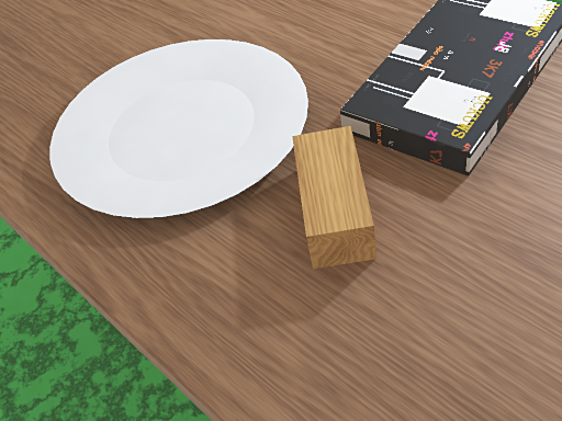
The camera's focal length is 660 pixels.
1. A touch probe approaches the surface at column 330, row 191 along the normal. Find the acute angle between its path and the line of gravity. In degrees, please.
0
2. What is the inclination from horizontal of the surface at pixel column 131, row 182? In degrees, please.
18
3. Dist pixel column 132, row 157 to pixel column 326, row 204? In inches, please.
9
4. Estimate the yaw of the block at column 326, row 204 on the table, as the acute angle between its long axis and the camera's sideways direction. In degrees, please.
85
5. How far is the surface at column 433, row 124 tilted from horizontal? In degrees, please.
0
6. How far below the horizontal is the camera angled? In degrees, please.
48
